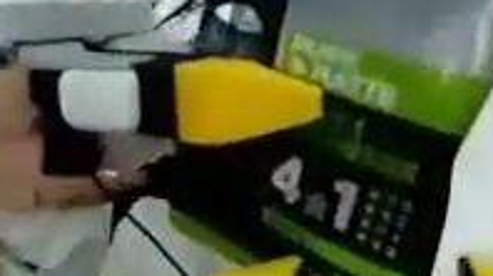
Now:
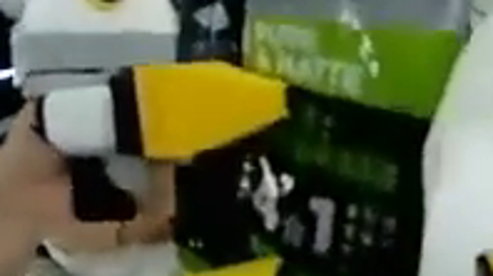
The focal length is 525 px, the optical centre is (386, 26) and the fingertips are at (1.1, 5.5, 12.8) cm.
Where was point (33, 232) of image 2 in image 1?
out of view
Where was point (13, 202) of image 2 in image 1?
out of view
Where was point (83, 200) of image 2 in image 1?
[52, 160]
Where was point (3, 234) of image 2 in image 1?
out of view
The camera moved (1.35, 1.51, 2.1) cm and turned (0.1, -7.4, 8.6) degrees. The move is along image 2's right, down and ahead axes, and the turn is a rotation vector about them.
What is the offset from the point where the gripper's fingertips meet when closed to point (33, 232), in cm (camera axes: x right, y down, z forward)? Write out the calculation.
Same point in image 1: out of view, so can't triangulate
Estimated depth ~ 21.6 cm
Right of the camera ~ -18.7 cm
Down from the camera ~ 11.0 cm
From the fingertips = (right, down, depth) - fingertips = (-18.7, 11.0, 21.6) - (1.1, 5.5, 12.8) = (-19.8, 5.5, 8.8) cm
Between the fingers? no
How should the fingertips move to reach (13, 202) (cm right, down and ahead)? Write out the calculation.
Same point in image 1: out of view, so can't triangulate
Estimated depth ~ 20.7 cm
Right of the camera ~ -19.1 cm
Down from the camera ~ 9.0 cm
From the fingertips = (right, down, depth) - fingertips = (-19.1, 9.0, 20.7) - (1.1, 5.5, 12.8) = (-20.2, 3.5, 7.9) cm
Between the fingers? no
